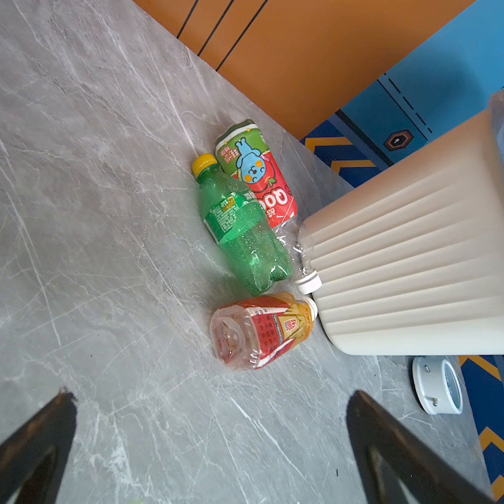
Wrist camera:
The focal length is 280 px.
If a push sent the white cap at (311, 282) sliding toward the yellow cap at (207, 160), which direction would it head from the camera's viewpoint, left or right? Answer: left
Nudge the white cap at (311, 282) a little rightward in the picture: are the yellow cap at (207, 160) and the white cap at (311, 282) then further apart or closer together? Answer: further apart
